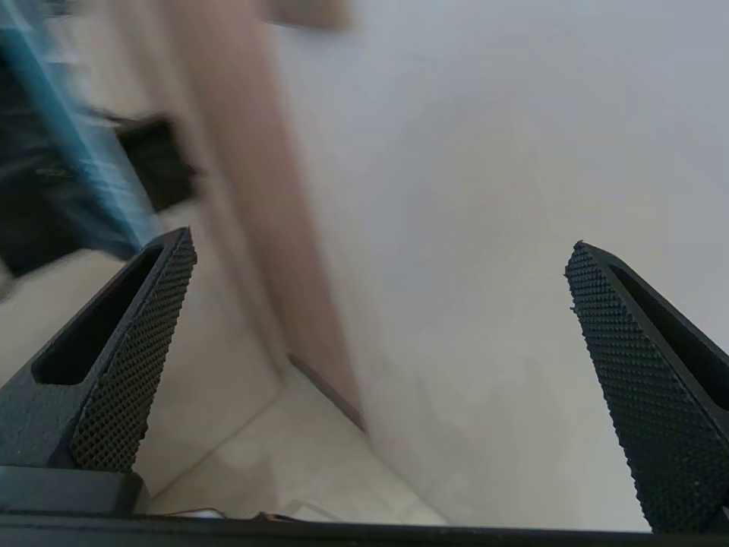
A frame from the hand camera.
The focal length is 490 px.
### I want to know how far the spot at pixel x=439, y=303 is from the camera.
18.2 in

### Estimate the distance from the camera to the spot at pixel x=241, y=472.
37.8 in

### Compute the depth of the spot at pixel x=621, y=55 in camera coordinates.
8.6 in

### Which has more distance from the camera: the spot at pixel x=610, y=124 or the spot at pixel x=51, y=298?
The spot at pixel x=51, y=298

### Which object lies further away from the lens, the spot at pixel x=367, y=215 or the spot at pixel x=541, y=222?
The spot at pixel x=367, y=215

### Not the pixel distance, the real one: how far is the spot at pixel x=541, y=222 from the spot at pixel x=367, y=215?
7.4 in

